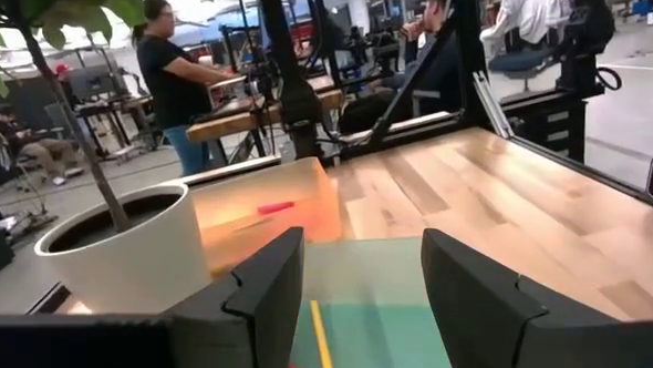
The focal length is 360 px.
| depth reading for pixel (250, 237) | 51.8 cm |
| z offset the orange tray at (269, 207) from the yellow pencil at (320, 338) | 28.2 cm |
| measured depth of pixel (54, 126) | 466.3 cm |
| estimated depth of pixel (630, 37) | 448.4 cm |
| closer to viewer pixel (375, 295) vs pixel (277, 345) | Pixel (277, 345) |
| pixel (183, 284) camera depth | 33.7 cm |
